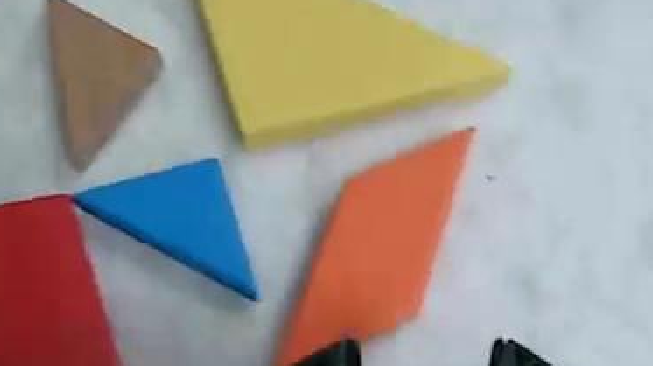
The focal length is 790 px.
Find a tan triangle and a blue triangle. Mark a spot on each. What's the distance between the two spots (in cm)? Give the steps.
Tan triangle: pixel (102, 67), depth ≈ 19.8 cm
Blue triangle: pixel (175, 209), depth ≈ 18.3 cm
Offset in the image plane ≈ 4.2 cm
Depth offset = 19.8 - 18.3 = 1.5 cm
Straight-line distance = √(offset in the image plane² + depth offset²) = √(4.2² + 1.5²) = 4.5 cm
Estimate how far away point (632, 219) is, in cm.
19.4
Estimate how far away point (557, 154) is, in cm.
20.0
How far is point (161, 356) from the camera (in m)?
0.178
